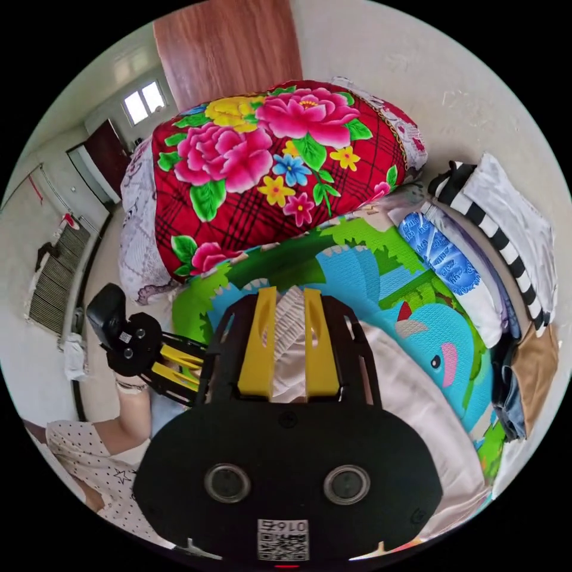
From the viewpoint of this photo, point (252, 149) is 319 millimeters away.
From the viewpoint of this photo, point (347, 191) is 382 millimeters away.
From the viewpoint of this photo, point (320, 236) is 429 millimeters away.
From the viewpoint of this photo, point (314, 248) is 415 millimeters away.
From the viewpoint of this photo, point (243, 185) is 333 millimeters away.
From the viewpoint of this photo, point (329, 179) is 365 millimeters away.
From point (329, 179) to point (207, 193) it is 299 millimeters.
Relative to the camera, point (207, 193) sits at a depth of 318 millimeters.
